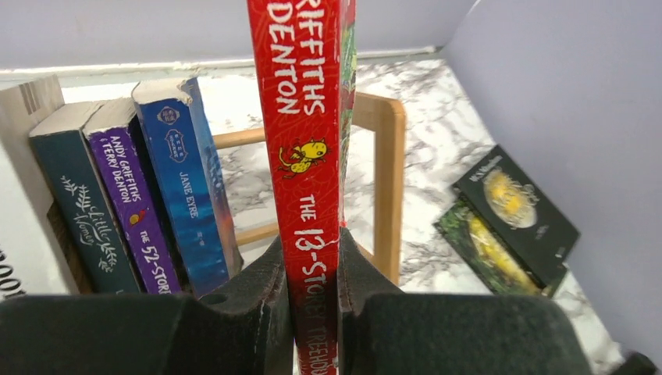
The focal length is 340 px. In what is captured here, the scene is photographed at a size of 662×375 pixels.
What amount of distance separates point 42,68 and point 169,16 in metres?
0.18

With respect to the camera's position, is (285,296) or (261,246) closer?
(285,296)

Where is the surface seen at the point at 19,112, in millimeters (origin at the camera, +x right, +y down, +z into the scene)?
(-158, -39, 168)

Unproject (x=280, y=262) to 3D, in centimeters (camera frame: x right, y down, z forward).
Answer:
(-1.6, 2.1, 10.0)

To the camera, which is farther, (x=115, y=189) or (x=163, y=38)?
(x=163, y=38)

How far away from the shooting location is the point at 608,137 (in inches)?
20.89

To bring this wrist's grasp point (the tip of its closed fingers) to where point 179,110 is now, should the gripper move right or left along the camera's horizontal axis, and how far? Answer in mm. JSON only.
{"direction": "left", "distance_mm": 77}

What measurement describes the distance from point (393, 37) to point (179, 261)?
609mm

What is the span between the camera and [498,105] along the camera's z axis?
0.69 meters

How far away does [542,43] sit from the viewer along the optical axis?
1.914 feet

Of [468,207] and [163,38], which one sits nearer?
[163,38]

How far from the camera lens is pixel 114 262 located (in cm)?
20.6

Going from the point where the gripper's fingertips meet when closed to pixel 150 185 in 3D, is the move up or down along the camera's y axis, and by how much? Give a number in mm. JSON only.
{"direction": "up", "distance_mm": 22}

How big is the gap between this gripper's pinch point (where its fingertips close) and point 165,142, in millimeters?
104

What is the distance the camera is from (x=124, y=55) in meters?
0.47

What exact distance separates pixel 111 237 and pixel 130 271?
0.03 metres

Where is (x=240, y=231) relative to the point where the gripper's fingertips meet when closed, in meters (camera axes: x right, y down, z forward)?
(-0.114, 0.033, 0.287)

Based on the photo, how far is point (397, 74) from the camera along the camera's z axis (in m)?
0.66

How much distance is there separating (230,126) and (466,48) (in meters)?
0.54

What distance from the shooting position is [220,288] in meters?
0.08

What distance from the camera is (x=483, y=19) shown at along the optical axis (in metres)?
0.67

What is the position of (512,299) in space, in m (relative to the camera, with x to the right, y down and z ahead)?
(0.018, 0.011, 0.035)

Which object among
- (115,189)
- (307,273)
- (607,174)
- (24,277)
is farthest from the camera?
(607,174)

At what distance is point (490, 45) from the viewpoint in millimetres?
671

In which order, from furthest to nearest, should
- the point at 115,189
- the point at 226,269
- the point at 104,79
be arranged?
the point at 104,79 > the point at 226,269 > the point at 115,189

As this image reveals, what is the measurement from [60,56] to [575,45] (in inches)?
29.86

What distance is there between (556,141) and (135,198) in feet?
2.17
